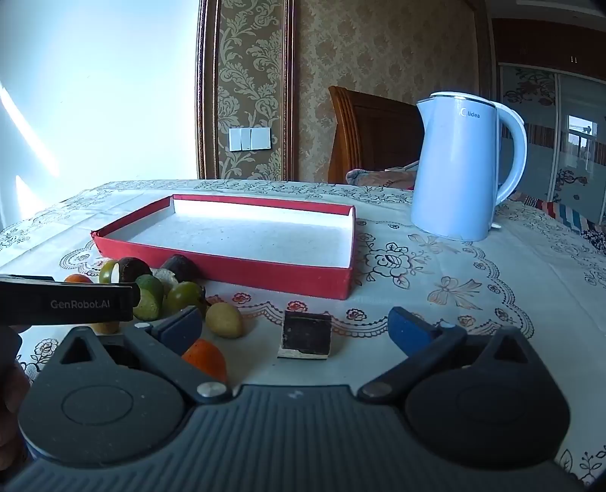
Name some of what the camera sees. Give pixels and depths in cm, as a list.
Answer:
- pale blue electric kettle (458,166): 37.0 cm

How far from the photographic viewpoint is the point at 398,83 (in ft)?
4.810

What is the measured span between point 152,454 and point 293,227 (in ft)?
1.263

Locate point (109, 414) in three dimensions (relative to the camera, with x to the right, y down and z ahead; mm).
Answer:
(-38, 36, 40)

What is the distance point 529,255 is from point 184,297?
48.1 cm

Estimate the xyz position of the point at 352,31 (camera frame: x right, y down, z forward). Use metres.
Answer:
(0.308, -1.104, 1.178)

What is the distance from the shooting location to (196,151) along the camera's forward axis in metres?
0.964

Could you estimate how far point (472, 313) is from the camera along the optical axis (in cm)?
22.5

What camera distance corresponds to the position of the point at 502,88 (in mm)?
2392

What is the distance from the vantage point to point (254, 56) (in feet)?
3.097

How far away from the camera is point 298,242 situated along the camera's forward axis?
369mm

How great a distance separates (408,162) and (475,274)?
1398mm

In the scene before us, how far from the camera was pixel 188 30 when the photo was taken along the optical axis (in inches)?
31.08

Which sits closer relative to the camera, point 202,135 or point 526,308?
point 526,308

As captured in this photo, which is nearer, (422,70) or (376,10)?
(376,10)

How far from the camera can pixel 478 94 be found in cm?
204.1

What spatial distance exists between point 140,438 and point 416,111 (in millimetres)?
1916

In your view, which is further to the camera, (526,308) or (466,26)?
(466,26)
